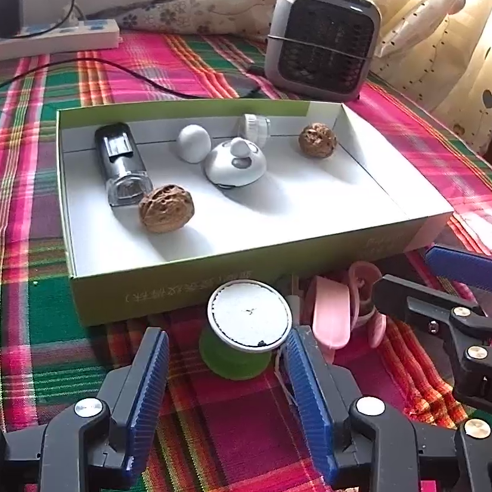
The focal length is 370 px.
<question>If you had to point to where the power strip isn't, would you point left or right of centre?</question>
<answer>right</answer>
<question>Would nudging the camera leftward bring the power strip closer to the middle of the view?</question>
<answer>yes</answer>
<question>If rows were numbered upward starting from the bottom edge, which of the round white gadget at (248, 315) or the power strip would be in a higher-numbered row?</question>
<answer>the power strip</answer>
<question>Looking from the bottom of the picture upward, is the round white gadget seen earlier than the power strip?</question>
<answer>yes</answer>
